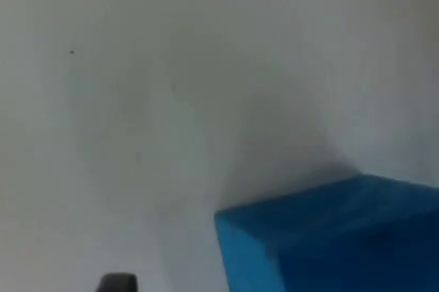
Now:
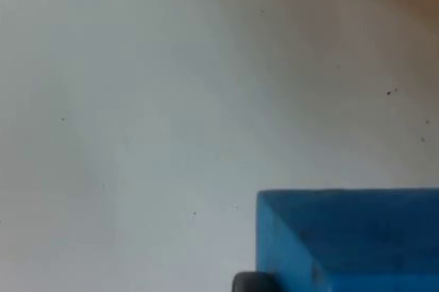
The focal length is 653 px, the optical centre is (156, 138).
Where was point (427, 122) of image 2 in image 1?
out of view
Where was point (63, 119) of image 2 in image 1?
[74, 48]
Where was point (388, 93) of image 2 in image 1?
out of view
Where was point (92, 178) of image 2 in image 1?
[122, 143]
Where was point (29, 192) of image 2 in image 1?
[22, 167]
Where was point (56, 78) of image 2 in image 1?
out of view
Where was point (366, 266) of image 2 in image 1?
on the gripper
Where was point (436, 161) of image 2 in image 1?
out of view
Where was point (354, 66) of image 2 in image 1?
out of view
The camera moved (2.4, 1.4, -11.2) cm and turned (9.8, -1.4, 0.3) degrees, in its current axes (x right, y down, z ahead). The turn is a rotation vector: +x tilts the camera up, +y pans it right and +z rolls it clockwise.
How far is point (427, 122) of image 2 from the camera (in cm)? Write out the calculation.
Match in image 1: out of view, so can't triangulate
Estimated depth: about 32.0 cm
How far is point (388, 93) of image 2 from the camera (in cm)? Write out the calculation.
Match in image 1: out of view, so can't triangulate
Estimated depth: about 31.8 cm
